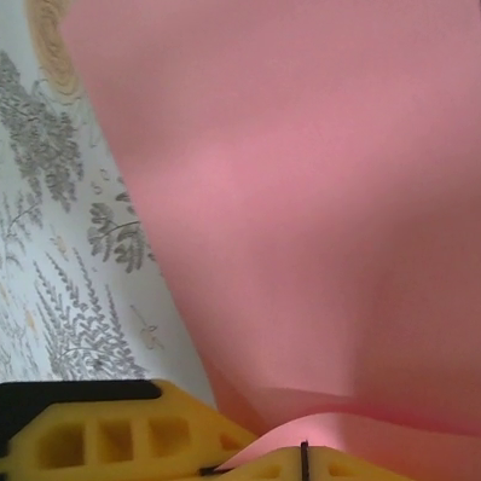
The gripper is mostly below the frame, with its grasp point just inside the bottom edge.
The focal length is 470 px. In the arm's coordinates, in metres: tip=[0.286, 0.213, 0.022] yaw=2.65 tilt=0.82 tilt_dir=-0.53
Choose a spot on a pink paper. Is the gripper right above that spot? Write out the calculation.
Pink paper: pixel (308, 150)
Going straight down, the gripper lands at: (341, 443)
Gap right in the picture ~ -0.012 m
Gap up in the picture ~ 0.059 m
Picture right, in the arm's axes = (cos(yaw), sin(yaw)) = (cos(2.65), sin(2.65)) = (-0.882, 0.472)
Picture up, in the arm's axes = (-sin(yaw), cos(yaw)) = (-0.472, -0.882)
Move = gap right * picture right + gap up * picture up = -0.012 * (-0.882, 0.472) + 0.059 * (-0.472, -0.882) = (-0.017, -0.058) m
Target = tip + move = (0.286, 0.213) + (-0.017, -0.058) = (0.269, 0.155) m
Distance to move = sqrt((-0.017)**2 + (-0.058)**2) = 0.060 m
Lined up (within 0.02 m)? 0.060 >= 0.02, so no
